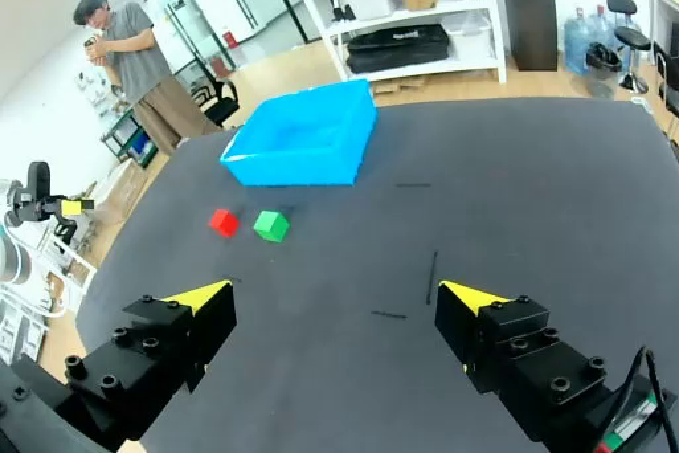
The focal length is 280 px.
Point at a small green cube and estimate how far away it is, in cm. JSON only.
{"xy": [273, 225], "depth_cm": 35.6}
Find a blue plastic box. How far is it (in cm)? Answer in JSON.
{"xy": [305, 138], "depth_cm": 50.7}
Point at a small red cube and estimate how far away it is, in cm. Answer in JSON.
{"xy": [223, 221], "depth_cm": 40.2}
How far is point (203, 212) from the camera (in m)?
0.49
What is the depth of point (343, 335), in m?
0.25
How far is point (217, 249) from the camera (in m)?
0.41
